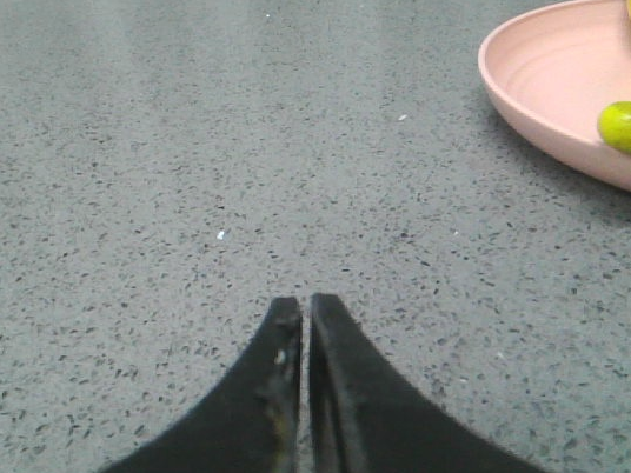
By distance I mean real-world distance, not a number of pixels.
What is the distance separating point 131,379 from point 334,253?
80 millimetres

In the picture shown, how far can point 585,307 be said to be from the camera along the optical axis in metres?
0.183

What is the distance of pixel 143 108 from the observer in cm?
31.8

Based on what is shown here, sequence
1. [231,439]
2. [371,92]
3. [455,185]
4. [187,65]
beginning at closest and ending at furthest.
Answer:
[231,439] → [455,185] → [371,92] → [187,65]

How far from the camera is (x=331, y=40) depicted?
39.0 cm

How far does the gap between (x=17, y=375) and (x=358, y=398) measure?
0.450 ft

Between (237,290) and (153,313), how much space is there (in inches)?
1.11

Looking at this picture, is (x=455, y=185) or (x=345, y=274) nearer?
(x=345, y=274)

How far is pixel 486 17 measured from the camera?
40.7 centimetres

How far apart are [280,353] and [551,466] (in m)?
0.091

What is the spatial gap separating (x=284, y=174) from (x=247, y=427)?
0.194 meters

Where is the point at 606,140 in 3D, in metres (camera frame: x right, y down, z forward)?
(0.094, -0.031, 0.189)

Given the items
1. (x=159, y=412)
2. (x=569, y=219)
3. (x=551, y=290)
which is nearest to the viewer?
(x=159, y=412)

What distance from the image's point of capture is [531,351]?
0.172 metres

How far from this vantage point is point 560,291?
0.190 m

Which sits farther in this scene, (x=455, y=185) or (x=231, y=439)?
(x=455, y=185)

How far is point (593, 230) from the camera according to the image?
0.697ft

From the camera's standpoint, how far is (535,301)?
0.613 ft

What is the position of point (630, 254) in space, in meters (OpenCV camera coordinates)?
(0.106, 0.006, 0.201)

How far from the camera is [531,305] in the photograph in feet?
0.609

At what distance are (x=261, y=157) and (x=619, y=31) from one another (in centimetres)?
21.3

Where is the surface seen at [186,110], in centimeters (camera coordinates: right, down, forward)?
(-7.1, -6.9, 31.4)

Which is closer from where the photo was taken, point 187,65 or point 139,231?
point 139,231
